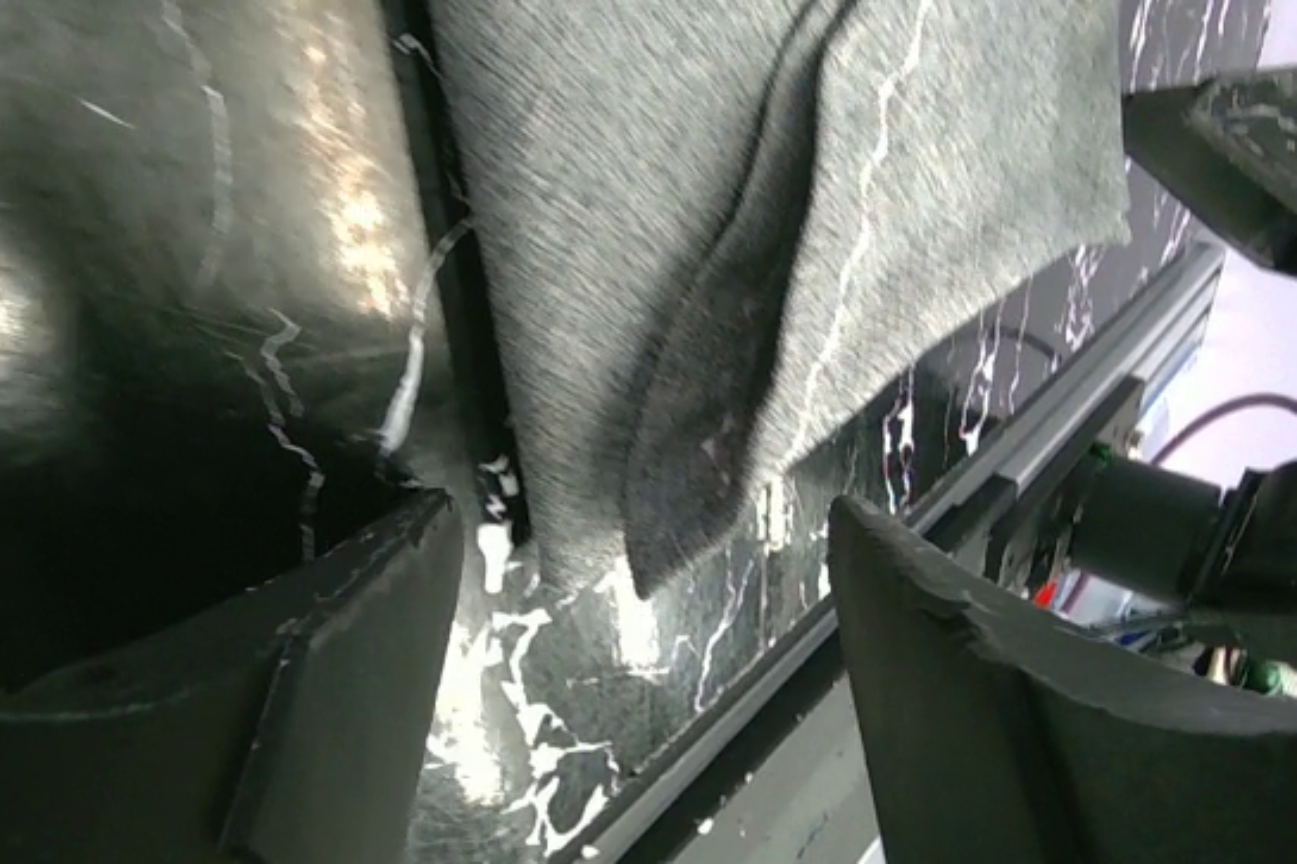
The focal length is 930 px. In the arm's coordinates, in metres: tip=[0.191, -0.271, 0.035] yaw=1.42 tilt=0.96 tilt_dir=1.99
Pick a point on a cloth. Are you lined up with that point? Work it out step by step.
Cloth: at (781, 70)
Where the gripper would land if lowered vertically: (545, 476)
Gap right in the picture ≈ 0.059 m
Gap up in the picture ≈ 0.066 m
Picture right, in the arm's axes = (cos(yaw), sin(yaw)) = (cos(1.42), sin(1.42)) = (0.150, 0.989)
Picture up, in the arm's axes = (-sin(yaw), cos(yaw)) = (-0.989, 0.150)
Move = gap right · picture right + gap up · picture up = 0.059 · (0.150, 0.989) + 0.066 · (-0.989, 0.150) = (-0.056, 0.068) m
New position = tip + move = (0.191, -0.271) + (-0.056, 0.068) = (0.135, -0.203) m
Length of the move = √((-0.056)² + 0.068²) = 0.088 m
Lined up (within 0.02 m)? 0.088 ≥ 0.02, so no
